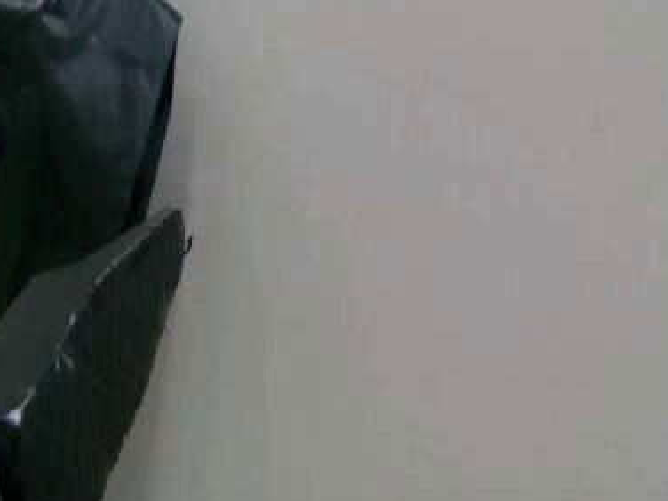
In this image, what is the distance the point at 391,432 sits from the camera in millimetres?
404

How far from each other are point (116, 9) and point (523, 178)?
277 millimetres

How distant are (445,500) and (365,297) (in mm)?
121

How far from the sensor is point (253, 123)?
39.7 cm

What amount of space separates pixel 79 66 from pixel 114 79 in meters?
0.022

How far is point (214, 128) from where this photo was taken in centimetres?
40.0

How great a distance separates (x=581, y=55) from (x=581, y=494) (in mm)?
227

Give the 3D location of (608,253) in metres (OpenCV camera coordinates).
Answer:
(0.188, 0.001, 0.383)

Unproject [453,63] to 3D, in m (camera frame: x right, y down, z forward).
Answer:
(0.081, -0.095, 0.383)

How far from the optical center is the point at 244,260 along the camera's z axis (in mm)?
404

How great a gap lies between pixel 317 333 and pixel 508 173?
155 millimetres

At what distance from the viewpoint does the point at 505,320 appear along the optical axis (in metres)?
0.392

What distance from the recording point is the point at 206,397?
0.414 metres

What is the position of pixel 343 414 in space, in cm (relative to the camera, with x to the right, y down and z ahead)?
(0.8, 8.5, 40.6)

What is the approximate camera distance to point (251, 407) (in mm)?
411

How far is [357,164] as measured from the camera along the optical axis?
393 millimetres

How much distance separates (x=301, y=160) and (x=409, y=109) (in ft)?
0.257

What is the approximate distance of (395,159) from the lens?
391 millimetres
